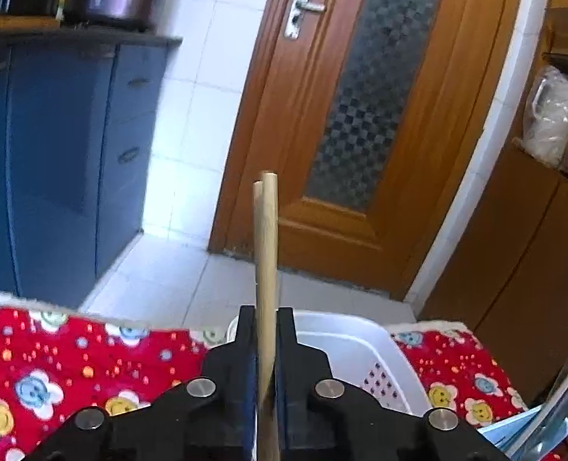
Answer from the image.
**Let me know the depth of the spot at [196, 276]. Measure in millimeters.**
1296 mm.

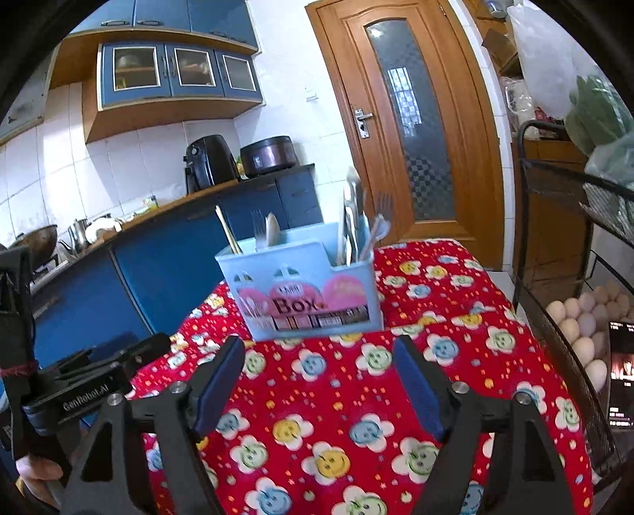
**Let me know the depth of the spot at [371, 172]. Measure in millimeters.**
1307 mm.

